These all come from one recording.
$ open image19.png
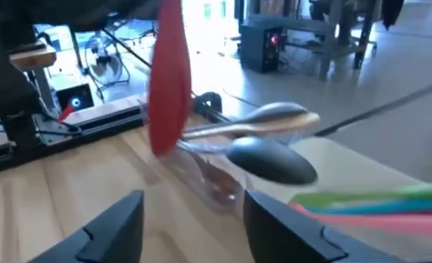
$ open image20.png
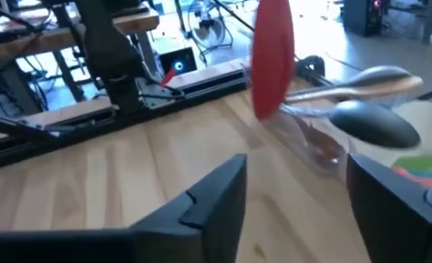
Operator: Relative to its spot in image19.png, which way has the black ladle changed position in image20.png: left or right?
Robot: Right
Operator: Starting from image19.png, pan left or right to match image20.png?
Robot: Left
